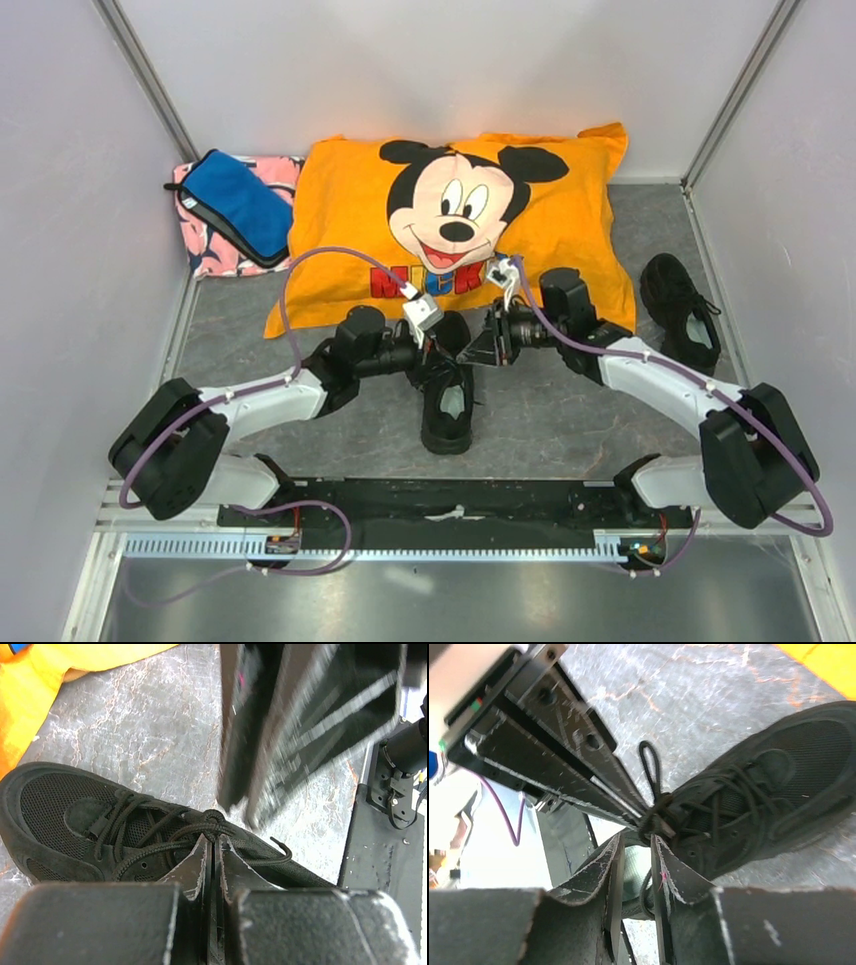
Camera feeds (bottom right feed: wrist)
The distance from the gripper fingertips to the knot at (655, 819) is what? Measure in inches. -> 0.9in
